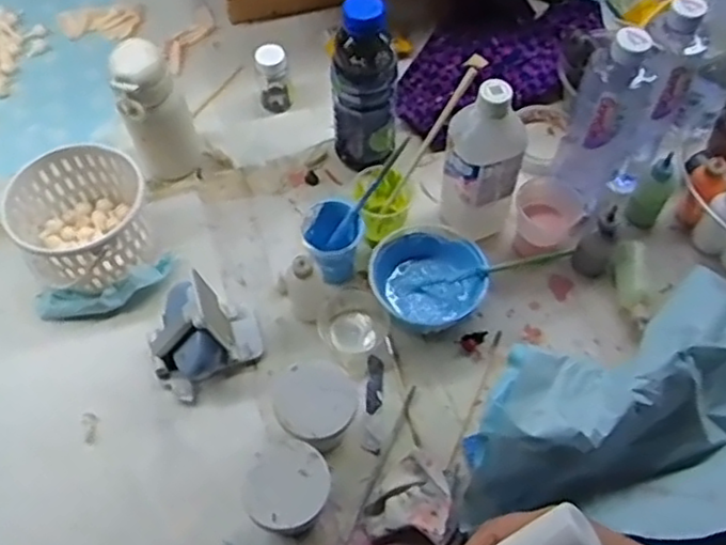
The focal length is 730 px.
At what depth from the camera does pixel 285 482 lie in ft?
1.982

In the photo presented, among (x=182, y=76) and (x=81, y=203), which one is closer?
(x=81, y=203)

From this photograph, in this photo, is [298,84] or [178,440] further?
[298,84]

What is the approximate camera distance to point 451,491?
2.145 feet

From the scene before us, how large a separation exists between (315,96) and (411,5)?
20.0 centimetres

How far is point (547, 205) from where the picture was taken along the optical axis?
0.797 m

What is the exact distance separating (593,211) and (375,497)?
1.338 ft

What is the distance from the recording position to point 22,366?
737 mm

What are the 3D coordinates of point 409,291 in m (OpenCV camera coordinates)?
(0.048, 0.019, 0.759)

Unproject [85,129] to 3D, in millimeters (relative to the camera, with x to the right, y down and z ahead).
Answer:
(-334, -172, 883)

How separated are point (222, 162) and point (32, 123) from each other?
0.807 feet

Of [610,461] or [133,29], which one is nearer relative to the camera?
[610,461]

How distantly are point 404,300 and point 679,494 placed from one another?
31.0 cm

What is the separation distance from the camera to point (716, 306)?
73.6cm

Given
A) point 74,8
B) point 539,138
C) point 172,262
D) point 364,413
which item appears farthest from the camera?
point 74,8

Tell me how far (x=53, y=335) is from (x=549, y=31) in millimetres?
722

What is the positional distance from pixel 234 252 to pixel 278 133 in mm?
181

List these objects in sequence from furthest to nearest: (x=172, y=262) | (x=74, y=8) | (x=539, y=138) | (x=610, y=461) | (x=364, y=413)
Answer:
(x=74, y=8)
(x=539, y=138)
(x=172, y=262)
(x=364, y=413)
(x=610, y=461)

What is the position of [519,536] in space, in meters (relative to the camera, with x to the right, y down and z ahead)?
(0.085, 0.143, 0.397)

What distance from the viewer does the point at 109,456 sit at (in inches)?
27.28

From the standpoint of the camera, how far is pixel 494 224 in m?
0.783

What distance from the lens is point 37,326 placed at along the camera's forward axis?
29.75 inches

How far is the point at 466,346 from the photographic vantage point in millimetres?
748
